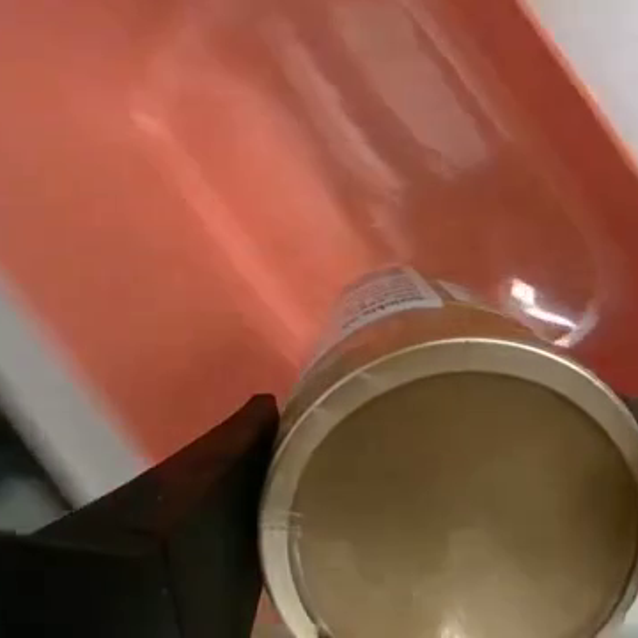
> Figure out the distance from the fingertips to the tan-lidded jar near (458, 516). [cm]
It measures 2.8 centimeters.
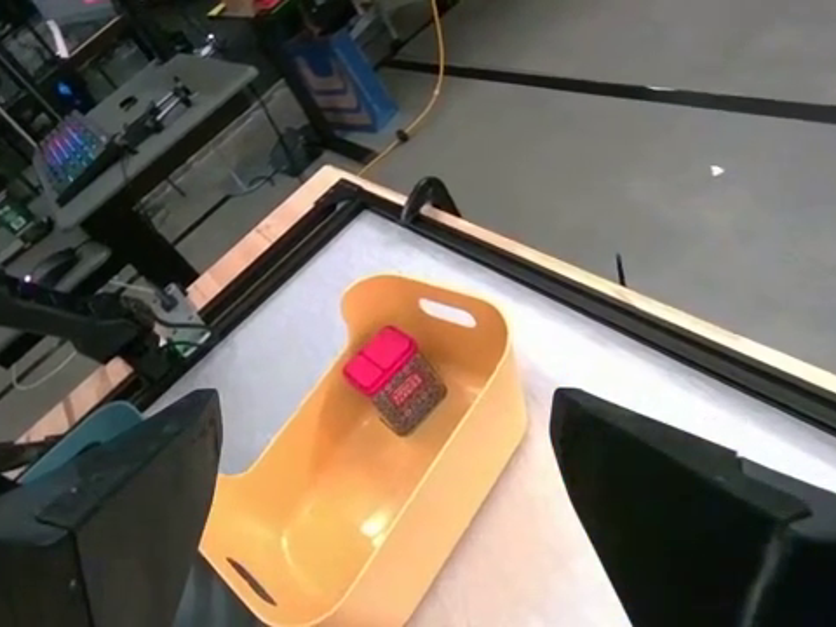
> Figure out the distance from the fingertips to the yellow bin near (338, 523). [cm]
It measures 43.9 centimeters.
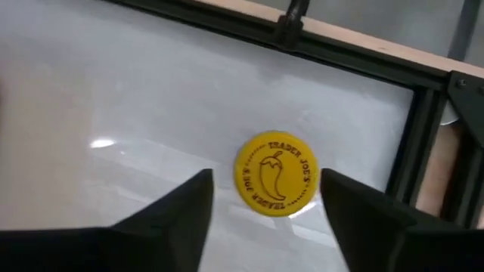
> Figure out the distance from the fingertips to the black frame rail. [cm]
It measures 22.9 centimeters.
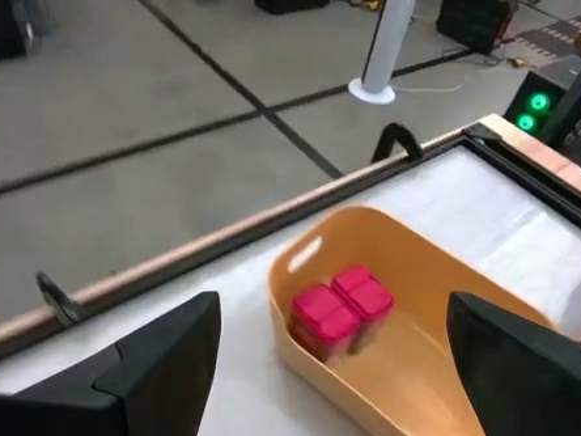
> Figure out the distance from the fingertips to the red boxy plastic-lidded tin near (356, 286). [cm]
It measures 36.3 centimeters.
